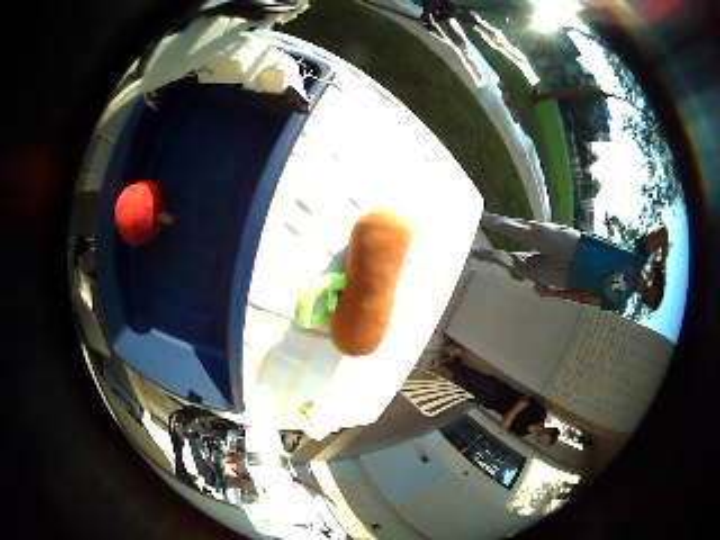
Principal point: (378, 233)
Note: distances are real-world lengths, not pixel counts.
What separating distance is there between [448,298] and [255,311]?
39.7cm

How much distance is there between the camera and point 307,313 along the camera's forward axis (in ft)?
0.615

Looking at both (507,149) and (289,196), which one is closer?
(289,196)

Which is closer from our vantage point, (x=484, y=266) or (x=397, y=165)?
(x=397, y=165)

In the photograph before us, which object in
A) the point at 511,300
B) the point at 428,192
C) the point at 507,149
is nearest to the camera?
the point at 428,192

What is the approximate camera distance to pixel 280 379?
0.723 ft

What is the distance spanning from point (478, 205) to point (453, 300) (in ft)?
5.005

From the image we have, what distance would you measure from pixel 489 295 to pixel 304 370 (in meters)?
1.825

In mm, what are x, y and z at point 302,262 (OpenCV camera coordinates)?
(-99, 18, 219)

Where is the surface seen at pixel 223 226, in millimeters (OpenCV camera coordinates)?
(-185, -28, 161)

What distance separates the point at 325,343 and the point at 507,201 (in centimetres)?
267.7

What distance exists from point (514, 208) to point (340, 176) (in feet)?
9.412

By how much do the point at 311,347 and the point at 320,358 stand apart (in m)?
0.032

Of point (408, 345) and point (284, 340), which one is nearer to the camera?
point (284, 340)

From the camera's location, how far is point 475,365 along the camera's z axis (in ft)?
4.712

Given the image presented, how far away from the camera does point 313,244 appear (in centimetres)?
22.3

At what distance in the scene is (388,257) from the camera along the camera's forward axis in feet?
0.618

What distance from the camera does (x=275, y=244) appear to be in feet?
0.653

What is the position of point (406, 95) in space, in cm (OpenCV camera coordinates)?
(24.7, -123.9, 105.4)

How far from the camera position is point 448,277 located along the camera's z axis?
374 mm

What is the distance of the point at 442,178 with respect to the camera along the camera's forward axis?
0.316 meters

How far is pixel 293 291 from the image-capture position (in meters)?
0.218

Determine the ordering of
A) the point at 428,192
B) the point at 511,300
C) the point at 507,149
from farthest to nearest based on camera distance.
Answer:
the point at 507,149 → the point at 511,300 → the point at 428,192
